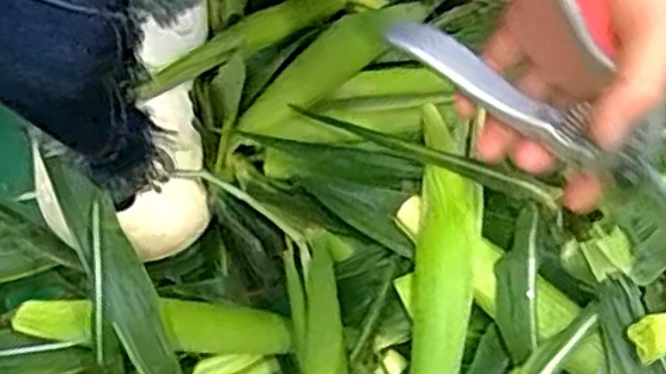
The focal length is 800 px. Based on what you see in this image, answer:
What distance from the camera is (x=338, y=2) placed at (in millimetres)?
563

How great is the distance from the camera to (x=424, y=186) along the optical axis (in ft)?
1.594

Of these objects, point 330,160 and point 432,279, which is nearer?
point 432,279

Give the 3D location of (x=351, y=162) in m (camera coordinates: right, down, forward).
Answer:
(0.013, -0.015, 0.513)

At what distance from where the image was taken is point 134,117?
389 mm

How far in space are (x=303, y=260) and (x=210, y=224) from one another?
8.0 cm

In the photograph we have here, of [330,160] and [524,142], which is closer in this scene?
[524,142]

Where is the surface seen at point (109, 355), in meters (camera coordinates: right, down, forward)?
(-0.133, 0.102, 0.513)

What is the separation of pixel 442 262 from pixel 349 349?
0.101m

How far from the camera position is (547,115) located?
37.0 centimetres

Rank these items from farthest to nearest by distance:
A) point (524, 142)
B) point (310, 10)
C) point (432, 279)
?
point (310, 10)
point (432, 279)
point (524, 142)

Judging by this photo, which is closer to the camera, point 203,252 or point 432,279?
point 432,279

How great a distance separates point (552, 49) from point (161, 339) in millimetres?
289

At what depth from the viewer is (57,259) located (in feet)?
1.883

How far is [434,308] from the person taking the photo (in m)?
0.439

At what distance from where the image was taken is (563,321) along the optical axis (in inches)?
17.04

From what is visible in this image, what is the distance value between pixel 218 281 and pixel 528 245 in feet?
0.722

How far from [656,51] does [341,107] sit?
0.885 feet

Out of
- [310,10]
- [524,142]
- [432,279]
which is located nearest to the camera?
[524,142]

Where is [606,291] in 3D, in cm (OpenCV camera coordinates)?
(14.5, 5.6, 41.0)

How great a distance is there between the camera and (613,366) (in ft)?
1.349

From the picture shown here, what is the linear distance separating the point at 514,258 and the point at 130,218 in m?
0.234

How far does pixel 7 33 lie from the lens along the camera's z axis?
32.3cm
